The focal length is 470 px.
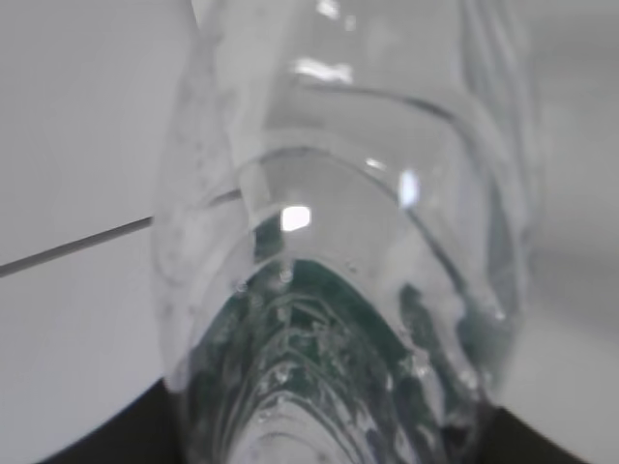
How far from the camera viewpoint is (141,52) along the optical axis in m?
0.367

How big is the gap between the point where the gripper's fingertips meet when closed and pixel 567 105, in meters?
0.141

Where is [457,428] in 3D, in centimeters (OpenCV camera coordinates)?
(2.3, 3.4, 7.6)

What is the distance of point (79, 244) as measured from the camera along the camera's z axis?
35.3 cm

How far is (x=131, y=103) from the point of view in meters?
0.365

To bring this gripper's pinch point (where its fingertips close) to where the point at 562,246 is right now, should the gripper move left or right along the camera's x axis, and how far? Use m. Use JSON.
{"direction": "right", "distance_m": 0.108}

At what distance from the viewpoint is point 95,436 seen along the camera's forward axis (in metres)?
0.071

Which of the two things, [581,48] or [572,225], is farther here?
[572,225]

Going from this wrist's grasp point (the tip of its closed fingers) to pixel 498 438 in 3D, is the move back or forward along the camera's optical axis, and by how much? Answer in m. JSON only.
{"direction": "back", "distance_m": 0.048}

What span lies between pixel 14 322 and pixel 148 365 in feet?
0.359

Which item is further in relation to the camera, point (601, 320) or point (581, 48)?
point (601, 320)

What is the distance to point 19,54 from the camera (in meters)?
0.319

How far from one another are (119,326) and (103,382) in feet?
0.147

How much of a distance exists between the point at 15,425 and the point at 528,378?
1.121 ft

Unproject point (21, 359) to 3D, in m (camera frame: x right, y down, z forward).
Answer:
(-0.203, 0.101, 0.338)

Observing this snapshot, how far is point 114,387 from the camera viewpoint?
0.383m

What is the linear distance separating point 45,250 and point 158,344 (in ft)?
0.392

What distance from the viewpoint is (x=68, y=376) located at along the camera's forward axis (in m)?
0.360

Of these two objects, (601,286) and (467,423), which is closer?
(467,423)

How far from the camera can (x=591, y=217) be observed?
0.195 meters

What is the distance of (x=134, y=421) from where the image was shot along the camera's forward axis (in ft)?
0.244

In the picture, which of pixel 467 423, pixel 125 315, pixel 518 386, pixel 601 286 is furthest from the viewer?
pixel 125 315

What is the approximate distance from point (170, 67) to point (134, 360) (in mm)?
239

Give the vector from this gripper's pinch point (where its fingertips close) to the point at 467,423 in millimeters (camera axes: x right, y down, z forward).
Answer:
(23, 2, -42)

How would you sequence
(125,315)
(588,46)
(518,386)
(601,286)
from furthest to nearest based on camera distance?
1. (125,315)
2. (518,386)
3. (601,286)
4. (588,46)

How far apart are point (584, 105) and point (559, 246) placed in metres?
0.061

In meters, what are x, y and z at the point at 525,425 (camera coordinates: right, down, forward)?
(0.035, 0.034, 0.077)
